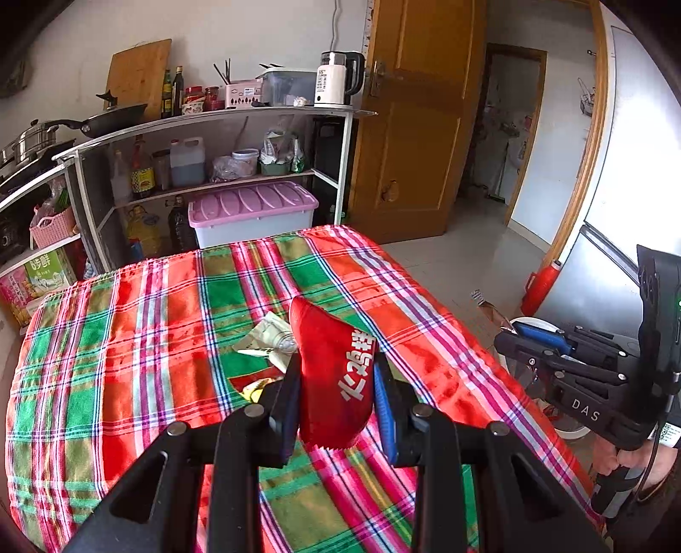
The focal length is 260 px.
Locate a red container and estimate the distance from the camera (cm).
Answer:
[541, 285], 95.3 cm

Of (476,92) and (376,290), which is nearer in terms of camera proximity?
(376,290)

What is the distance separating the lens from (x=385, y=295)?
313 mm

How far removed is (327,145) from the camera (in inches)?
43.52

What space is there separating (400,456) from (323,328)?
73 millimetres

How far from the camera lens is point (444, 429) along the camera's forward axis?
6.4 cm

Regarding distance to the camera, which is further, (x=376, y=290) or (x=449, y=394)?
(x=376, y=290)

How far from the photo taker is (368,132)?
3.293 ft

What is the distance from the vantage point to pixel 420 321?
0.928ft

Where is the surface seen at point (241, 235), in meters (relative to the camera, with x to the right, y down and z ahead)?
(-0.367, -0.219, 0.948)

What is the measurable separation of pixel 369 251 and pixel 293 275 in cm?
12.8

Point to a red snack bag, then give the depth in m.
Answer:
[334,374], 0.106 m

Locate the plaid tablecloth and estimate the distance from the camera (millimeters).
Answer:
[141,340], 215 millimeters

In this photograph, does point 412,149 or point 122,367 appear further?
point 412,149

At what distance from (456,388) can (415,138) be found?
1.274 m

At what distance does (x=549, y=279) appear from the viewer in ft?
2.960

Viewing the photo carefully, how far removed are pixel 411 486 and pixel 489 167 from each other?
12.223ft

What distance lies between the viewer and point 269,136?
91.5cm

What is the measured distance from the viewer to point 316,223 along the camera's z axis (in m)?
1.352

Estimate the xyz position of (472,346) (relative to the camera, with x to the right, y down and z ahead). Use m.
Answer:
(0.153, 0.061, 0.262)
